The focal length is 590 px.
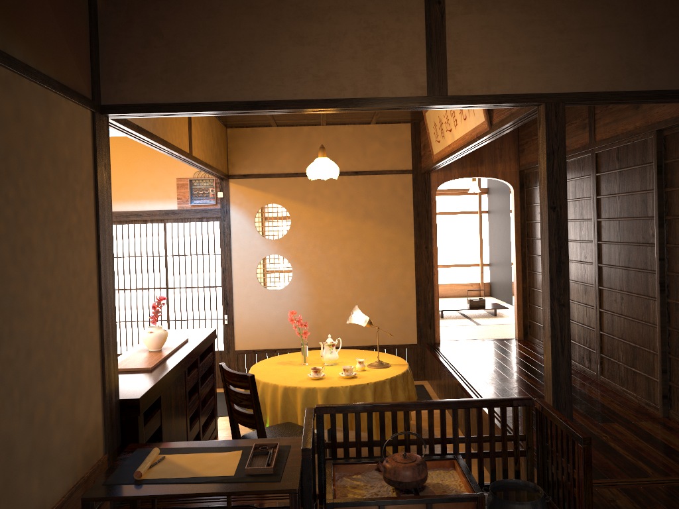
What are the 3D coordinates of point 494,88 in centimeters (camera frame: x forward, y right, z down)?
(300, 79, -76)

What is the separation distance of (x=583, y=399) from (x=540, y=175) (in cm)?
231

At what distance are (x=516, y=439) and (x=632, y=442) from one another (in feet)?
3.83

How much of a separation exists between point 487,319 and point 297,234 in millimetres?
3321

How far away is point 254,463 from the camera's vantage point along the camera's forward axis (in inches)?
104

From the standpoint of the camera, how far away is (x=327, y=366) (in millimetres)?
4836

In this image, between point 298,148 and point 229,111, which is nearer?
point 229,111

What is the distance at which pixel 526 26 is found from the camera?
300 cm

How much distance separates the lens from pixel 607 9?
3012 mm

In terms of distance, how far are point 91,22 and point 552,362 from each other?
287cm

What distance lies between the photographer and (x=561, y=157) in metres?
3.01

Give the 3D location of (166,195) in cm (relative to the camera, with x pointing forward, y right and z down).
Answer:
(683, -201, -49)

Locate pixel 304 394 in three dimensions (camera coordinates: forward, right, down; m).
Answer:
(4.23, -0.26, 1.13)

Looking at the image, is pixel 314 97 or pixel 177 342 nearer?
pixel 314 97

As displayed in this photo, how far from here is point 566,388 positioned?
9.94ft

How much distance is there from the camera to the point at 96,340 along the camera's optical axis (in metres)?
2.84

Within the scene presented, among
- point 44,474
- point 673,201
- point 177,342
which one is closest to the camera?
point 44,474

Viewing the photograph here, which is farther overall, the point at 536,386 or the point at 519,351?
the point at 519,351

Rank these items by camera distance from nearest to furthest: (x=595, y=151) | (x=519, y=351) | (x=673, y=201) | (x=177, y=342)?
(x=673, y=201), (x=177, y=342), (x=595, y=151), (x=519, y=351)

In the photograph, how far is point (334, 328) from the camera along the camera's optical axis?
6902 mm

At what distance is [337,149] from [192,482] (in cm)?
488

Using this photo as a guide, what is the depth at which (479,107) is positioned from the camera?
3.08m

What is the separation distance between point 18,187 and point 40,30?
69 centimetres
